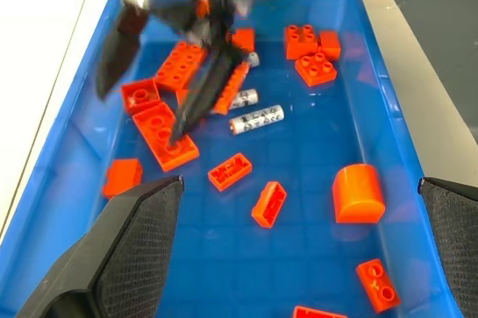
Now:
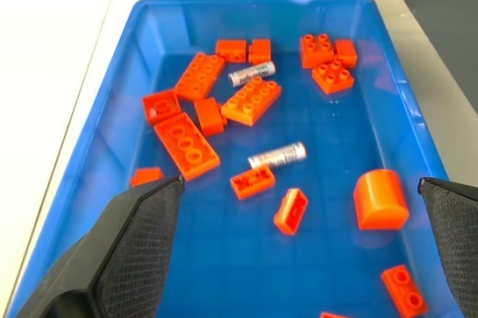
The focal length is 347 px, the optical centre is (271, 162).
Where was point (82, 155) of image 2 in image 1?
[55, 145]
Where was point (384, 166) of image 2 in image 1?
[363, 161]
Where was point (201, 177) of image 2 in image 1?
[179, 168]
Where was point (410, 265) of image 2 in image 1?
[385, 259]
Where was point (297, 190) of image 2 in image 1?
[276, 183]
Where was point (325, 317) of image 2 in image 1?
[298, 310]
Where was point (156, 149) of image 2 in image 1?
[134, 139]
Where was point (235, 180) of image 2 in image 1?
[213, 172]
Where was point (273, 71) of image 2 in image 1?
[256, 62]
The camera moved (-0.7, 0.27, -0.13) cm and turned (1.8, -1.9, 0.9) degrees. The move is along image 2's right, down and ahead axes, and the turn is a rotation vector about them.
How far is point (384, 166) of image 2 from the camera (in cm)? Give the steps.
Match in image 1: (363, 161)
Lens distortion: small
Without the rotation = (363, 161) rotated by (-1.8, 1.9, -0.9) degrees = (376, 170)
Shift in x = 376 - 384 = -8 px, too small to triangulate
Estimated depth ≈ 27.3 cm
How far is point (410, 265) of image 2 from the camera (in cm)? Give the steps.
Match in image 1: (385, 259)
Lens distortion: small
Without the rotation = (385, 259) rotated by (-1.8, 1.9, -0.9) degrees = (401, 270)
Shift in x = 401 - 410 = -9 px, too small to triangulate
Estimated depth ≈ 22.8 cm
